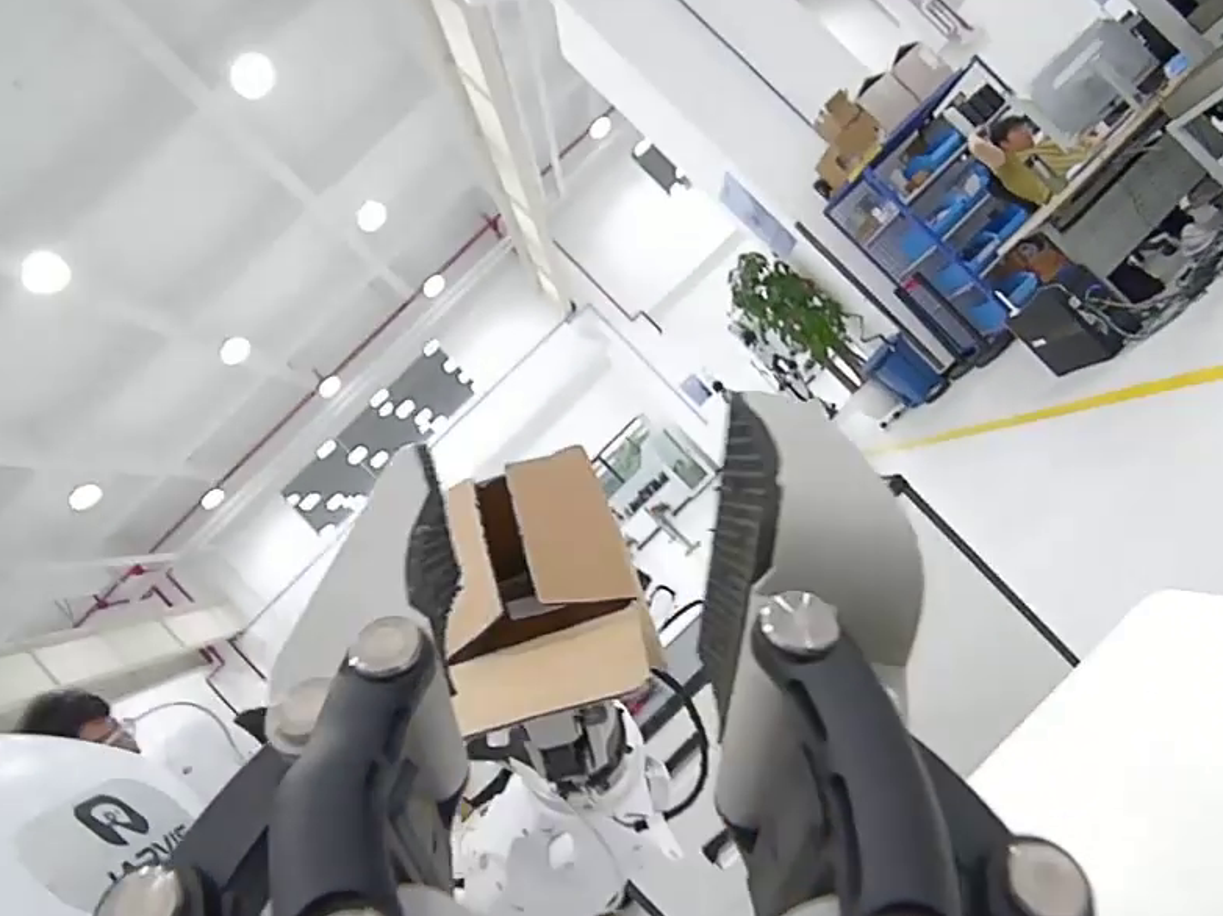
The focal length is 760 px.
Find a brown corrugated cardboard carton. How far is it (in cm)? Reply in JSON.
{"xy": [552, 626], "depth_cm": 28.1}
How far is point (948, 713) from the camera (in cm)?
114.6
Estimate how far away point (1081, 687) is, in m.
0.797
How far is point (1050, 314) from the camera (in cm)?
372.8
